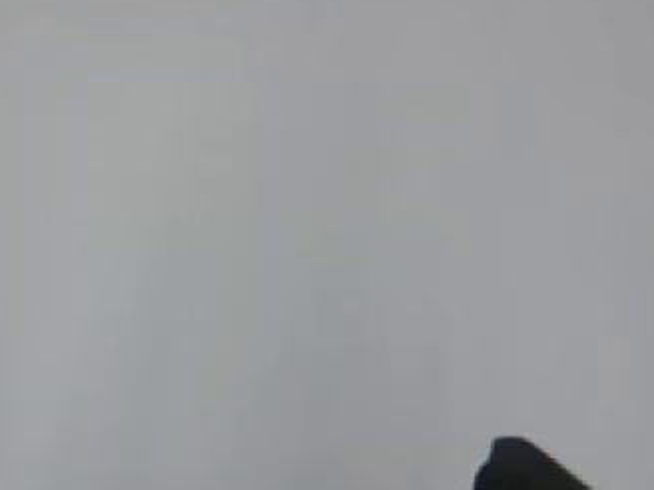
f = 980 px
Which is nearest the camera out of point (94, 303) and point (351, 20)? Reply in plain English.
Answer:
It's point (94, 303).
Which is nearest the camera out of point (306, 373) and point (567, 72)? Reply in plain English.
Answer:
It's point (306, 373).
How far into the scene is point (204, 245), counting from the camera? Reply in plain English.
Answer:
It's roughly 381 millimetres from the lens.
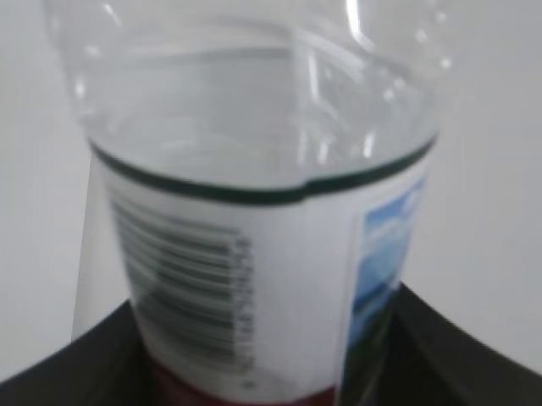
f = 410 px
How far into the scene is point (529, 88), counting from the camera? Reply in plain English.
Answer:
It's roughly 293 millimetres from the lens.
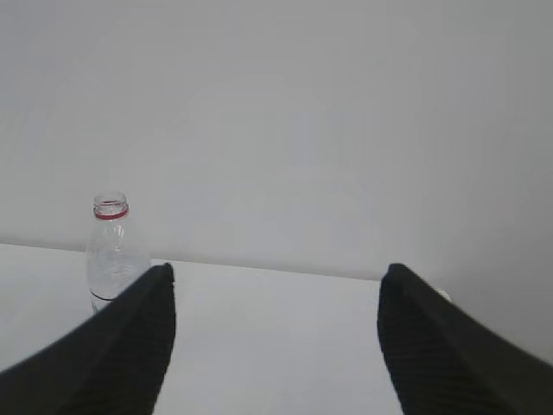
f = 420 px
How far into the scene is point (349, 152), counting from the camera? Reply in plain English.
Answer:
It's roughly 591 millimetres from the lens.
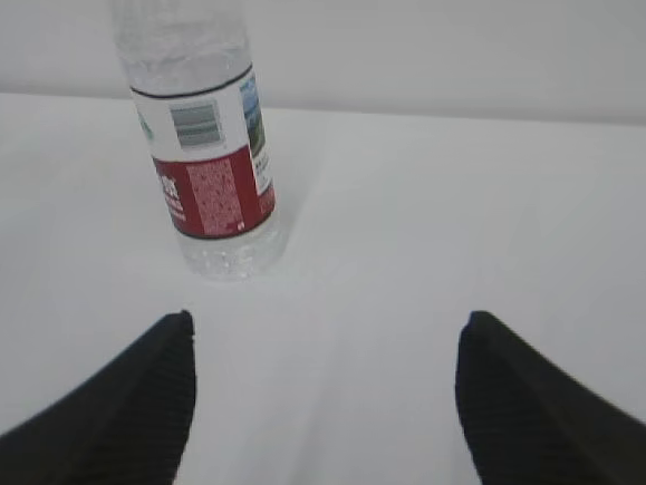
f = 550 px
How far into the scene is point (547, 17), counting from the camera? Reply in plain English.
Answer:
It's roughly 415 millimetres from the lens.
